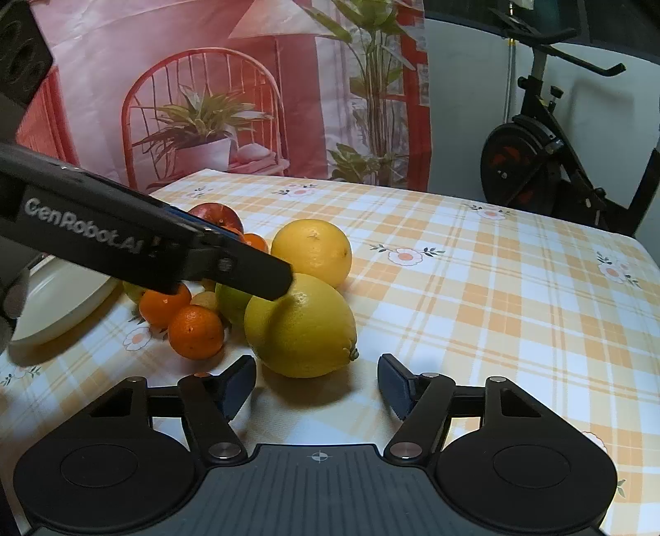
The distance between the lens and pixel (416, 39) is 67.8 cm.
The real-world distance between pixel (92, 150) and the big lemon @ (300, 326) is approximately 75.1 cm.
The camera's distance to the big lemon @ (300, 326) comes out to 12.8 cm.
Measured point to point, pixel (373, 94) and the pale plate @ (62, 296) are 87.4 cm apart.
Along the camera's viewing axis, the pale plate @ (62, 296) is 27.1 cm out.
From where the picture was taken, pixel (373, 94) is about 74.9 cm away.
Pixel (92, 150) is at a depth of 53.6 cm.
